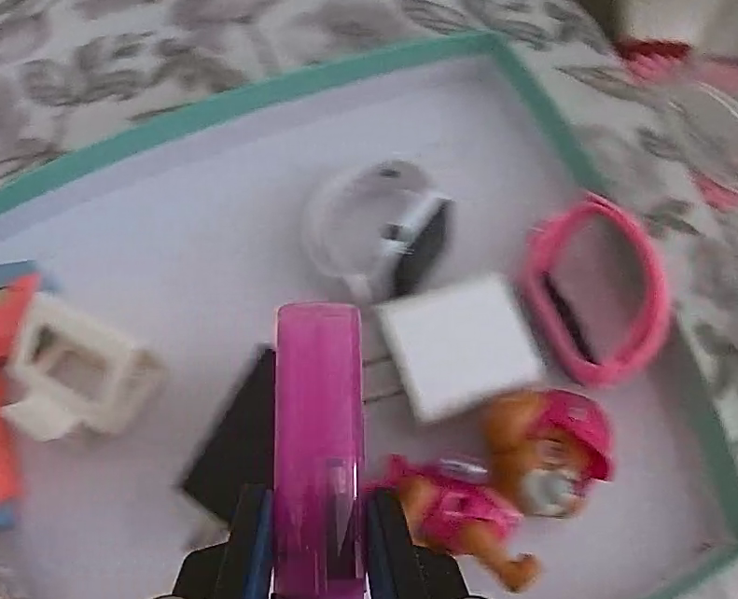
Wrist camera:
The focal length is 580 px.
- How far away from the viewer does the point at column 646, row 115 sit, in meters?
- About 0.26 m.
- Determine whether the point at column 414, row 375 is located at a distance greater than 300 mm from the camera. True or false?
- False.
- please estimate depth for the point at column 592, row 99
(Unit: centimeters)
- The point at column 592, row 99 sits about 26 cm away.
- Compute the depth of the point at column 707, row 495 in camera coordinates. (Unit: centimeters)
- Maybe 18 cm.
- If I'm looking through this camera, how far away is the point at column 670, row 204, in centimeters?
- I'd say 24 cm.
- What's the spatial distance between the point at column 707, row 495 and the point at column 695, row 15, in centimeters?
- They're about 27 cm apart.
